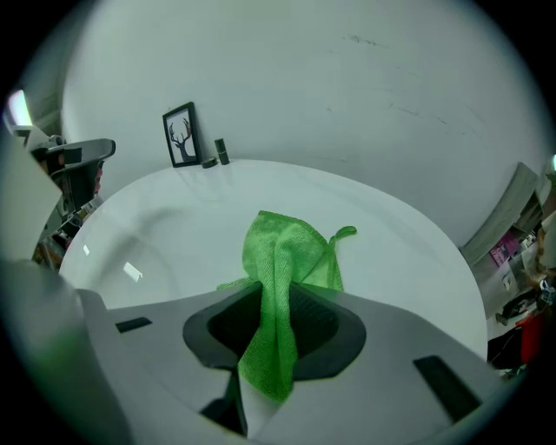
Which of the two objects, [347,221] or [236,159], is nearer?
[347,221]

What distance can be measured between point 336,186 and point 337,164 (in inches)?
5.81

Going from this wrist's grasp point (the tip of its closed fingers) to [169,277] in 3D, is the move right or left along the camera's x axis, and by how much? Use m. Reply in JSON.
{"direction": "left", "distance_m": 0.129}

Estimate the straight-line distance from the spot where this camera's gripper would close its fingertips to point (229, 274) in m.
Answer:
0.05

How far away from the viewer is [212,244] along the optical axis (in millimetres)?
162

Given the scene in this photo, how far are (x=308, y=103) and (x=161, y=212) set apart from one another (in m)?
0.42

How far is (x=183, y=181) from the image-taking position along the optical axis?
31.1 cm

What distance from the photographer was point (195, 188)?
0.899 ft

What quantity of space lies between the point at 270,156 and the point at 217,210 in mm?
246

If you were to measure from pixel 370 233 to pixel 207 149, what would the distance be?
504 millimetres

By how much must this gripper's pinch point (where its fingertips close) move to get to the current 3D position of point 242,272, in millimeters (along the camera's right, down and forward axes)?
(-32, 3, 28)

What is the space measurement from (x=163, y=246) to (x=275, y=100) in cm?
39.0

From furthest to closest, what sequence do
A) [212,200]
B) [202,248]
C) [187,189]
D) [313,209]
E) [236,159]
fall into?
1. [236,159]
2. [187,189]
3. [212,200]
4. [313,209]
5. [202,248]

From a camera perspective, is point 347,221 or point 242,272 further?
point 347,221

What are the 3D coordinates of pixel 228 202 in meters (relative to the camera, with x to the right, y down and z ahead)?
(-0.089, -0.033, 0.224)

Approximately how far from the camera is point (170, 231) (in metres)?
0.18

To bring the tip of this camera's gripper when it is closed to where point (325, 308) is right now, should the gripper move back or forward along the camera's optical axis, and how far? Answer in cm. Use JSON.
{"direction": "back", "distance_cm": 4.2}

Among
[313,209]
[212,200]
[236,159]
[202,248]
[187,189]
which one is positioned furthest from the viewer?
[236,159]

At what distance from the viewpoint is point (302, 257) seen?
0.12 metres

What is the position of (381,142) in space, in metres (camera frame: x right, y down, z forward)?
(0.272, -0.204, 0.261)

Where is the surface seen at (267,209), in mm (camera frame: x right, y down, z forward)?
(-17, -17, 202)

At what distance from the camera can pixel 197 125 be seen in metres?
0.33

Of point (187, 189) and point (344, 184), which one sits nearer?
point (344, 184)

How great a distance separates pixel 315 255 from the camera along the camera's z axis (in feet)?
0.38

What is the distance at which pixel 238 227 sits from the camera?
0.593 feet

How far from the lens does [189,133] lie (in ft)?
1.08

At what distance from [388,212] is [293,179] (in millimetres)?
188
